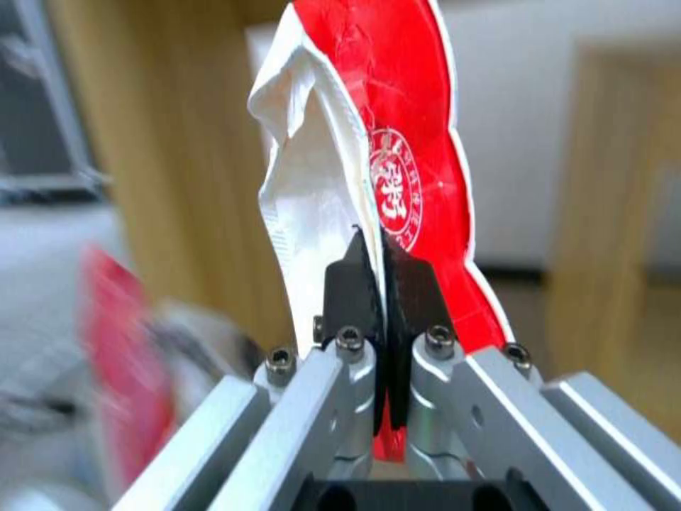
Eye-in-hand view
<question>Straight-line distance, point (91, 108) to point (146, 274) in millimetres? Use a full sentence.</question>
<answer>As the crow flies, point (91, 108) to point (146, 274) is 176 millimeters.</answer>
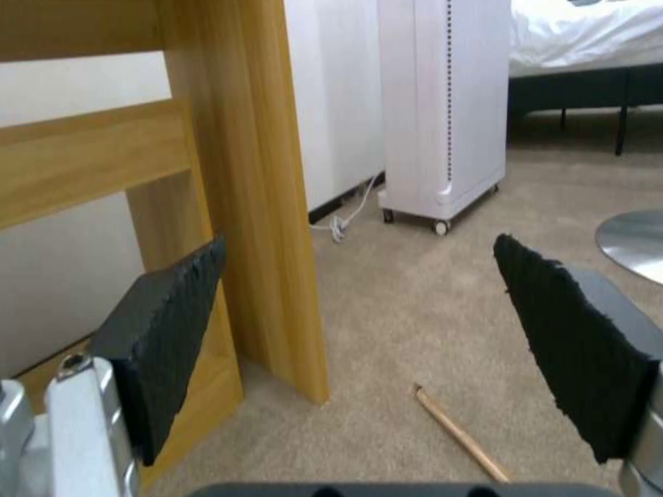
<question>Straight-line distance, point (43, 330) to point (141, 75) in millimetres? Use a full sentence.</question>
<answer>As the crow flies, point (43, 330) to point (141, 75) is 565 millimeters.</answer>
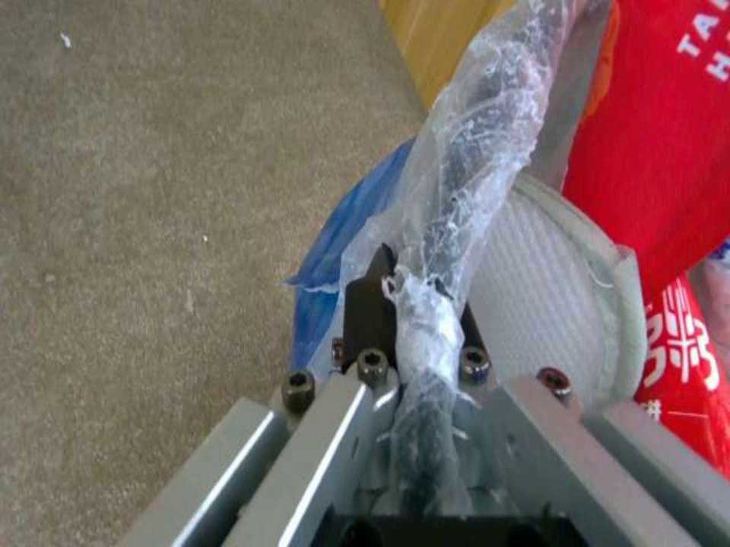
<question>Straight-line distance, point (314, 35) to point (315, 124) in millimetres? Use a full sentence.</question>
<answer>As the crow flies, point (314, 35) to point (315, 124) is 141 millimeters.</answer>
